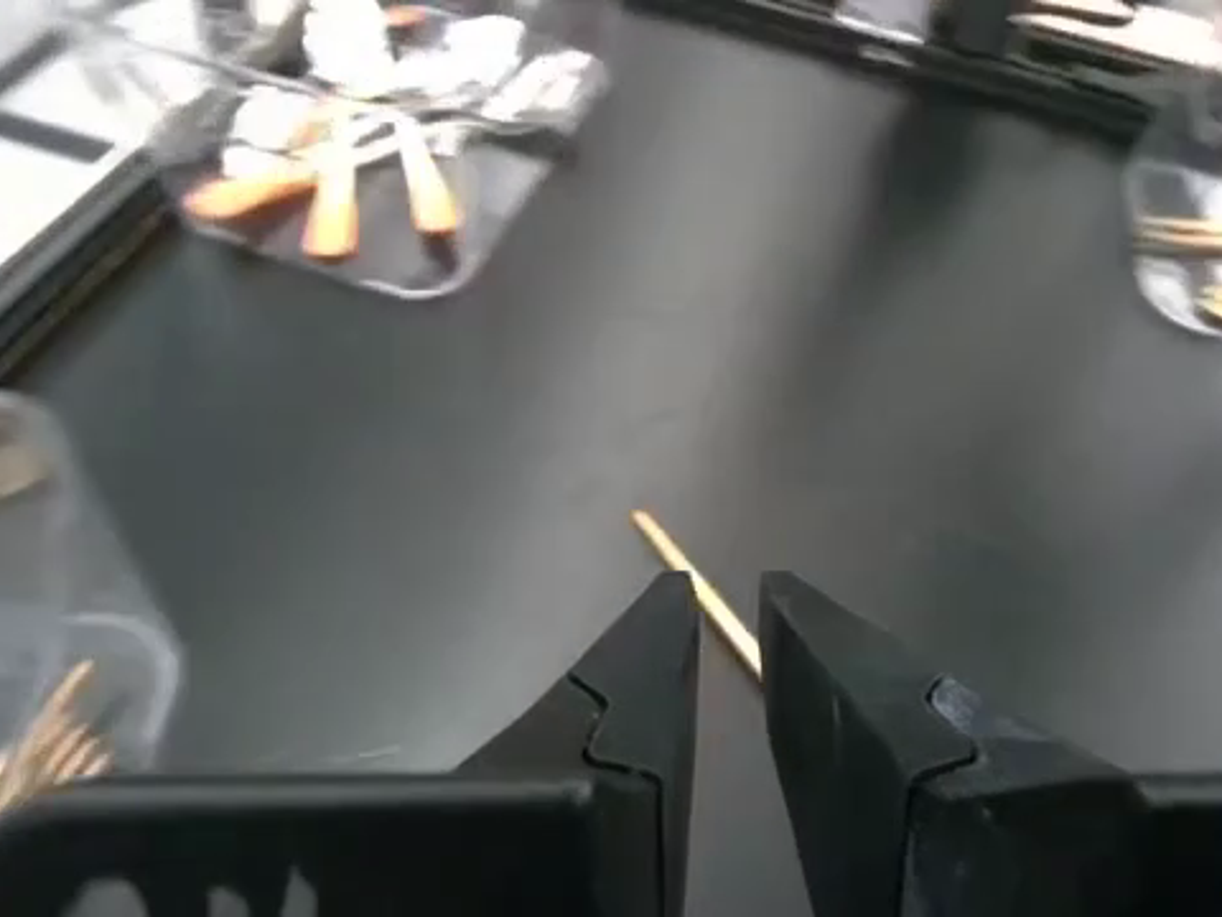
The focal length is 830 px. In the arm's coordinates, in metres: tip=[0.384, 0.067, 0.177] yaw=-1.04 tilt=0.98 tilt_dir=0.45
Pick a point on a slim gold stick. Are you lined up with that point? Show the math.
Slim gold stick: pixel (658, 538)
Spot straight below the gripper: (620, 869)
Gap right in the image ≈ 0.012 m
Gap up in the image ≈ 0.115 m
Image right, in the arm's axes = (cos(yaw), sin(yaw)) = (cos(-1.04), sin(-1.04)) = (0.506, -0.862)
Image up, in the arm's axes = (-sin(yaw), cos(yaw)) = (0.862, 0.506)
Move = gap right × image right + gap up × image up = 0.012 × (0.506, -0.862) + 0.115 × (0.862, 0.506) = (0.105, 0.048) m
New position = tip + move = (0.384, 0.067) + (0.105, 0.048) = (0.489, 0.115) m
Length of the move = √(0.105² + 0.048²) = 0.115 m
Lined up (within 0.02 m)? 0.115 ≥ 0.02, so no
